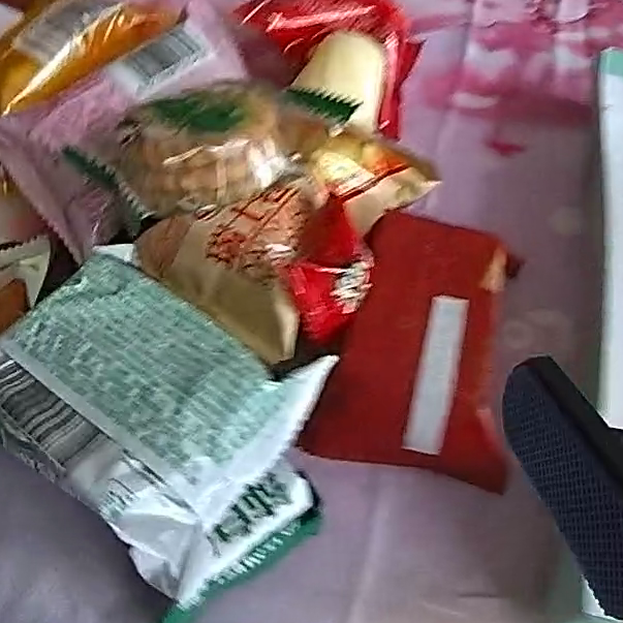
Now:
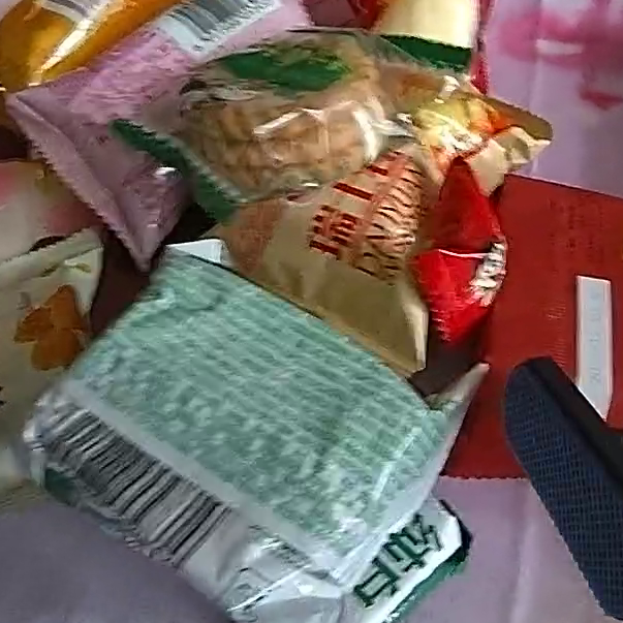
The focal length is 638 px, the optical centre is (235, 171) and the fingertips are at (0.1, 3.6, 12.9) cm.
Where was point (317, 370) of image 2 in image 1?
[187, 343]
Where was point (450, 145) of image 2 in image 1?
[342, 180]
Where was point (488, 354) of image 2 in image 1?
[344, 351]
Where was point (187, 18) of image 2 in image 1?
[135, 64]
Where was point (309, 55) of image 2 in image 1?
[220, 102]
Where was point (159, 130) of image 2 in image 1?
[100, 158]
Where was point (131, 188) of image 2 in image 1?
[77, 204]
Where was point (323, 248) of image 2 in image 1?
[218, 258]
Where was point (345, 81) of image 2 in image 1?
[244, 125]
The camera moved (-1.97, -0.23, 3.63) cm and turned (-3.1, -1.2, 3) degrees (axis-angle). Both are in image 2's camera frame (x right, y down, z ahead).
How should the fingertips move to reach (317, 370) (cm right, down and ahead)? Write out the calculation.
In image 1: (187, 343)
Lens distortion: small
Without the rotation = (187, 343) rotated by (3.1, 1.2, -3) degrees = (209, 308)
Disparity in x = 209 - 317 = -108 px
Pixels from centre = 209 - 235 = -26 px
Depth = (focal length * move right - pixels from centre * move ahead) / disparity = (638 * (-1.97) - (-26) * 3.63) / (-108) = (-1256.86 - (-94.38)) / (-108) = -1162.48 / (-108) = 10.8 cm
Right of the camera ~ 1.5 cm
Down from the camera ~ 3.5 cm
From the fingertips = (right, down, depth) - fingertips = (1.5, 3.5, 10.8) - (0.1, 3.6, 12.9) = (1.4, -0.1, -2.1) cm
Between the fingers? yes
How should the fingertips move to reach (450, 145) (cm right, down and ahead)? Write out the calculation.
In image 1: (342, 180)
Lens distortion: too large to triangulate
Depth by eye ~ 15.8 cm
Right of the camera ~ 5.6 cm
Down from the camera ~ -0.7 cm
From the fingertips = (right, down, depth) - fingertips = (5.6, -0.7, 15.8) - (0.1, 3.6, 12.9) = (5.5, -4.3, 2.9) cm
Between the fingers? no
